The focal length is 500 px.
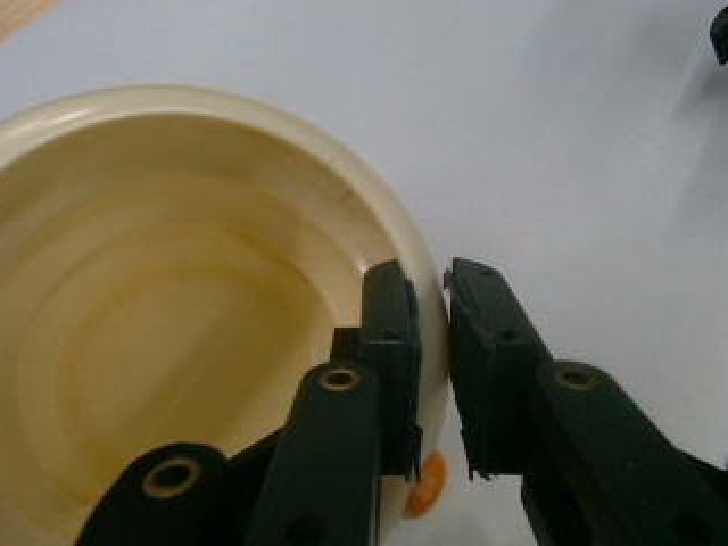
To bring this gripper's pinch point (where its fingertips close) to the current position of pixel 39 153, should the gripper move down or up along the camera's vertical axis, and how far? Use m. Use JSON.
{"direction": "up", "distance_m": 0.031}

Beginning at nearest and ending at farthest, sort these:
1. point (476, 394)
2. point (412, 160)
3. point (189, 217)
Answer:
1. point (476, 394)
2. point (189, 217)
3. point (412, 160)

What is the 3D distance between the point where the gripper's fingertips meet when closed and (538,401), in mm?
47

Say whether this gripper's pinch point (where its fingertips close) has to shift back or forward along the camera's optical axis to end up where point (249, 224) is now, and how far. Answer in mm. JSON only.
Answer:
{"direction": "forward", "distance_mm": 34}

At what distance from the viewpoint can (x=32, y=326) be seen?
123mm

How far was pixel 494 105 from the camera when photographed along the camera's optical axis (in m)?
0.246

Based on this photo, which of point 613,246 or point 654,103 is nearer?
point 613,246

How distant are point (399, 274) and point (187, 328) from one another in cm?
8.4

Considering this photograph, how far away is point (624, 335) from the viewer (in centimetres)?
19.3

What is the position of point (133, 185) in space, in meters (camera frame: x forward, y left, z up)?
(0.122, 0.056, 0.021)

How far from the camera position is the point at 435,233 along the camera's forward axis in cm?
21.6

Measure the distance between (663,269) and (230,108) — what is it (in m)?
0.186

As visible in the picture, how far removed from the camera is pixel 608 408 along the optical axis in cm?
6.3

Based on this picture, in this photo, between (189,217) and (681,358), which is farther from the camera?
(681,358)

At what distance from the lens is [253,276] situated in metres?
0.160

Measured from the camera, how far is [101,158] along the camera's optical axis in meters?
0.107

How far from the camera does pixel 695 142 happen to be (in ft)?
0.762

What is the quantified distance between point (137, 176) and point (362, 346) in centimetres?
7.7

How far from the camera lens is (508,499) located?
170 mm

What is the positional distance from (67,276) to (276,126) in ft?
0.227

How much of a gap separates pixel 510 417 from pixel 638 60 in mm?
257

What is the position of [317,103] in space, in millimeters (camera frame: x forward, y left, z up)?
(250, 23, 86)

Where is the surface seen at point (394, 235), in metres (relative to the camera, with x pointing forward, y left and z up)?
(0.111, -0.007, 0.008)

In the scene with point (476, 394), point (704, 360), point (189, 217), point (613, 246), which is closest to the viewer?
point (476, 394)

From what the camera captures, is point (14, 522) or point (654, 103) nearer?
point (14, 522)

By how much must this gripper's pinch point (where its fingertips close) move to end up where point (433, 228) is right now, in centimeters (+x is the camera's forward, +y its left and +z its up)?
(10.4, -1.8, 2.7)

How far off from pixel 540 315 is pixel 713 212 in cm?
9.8
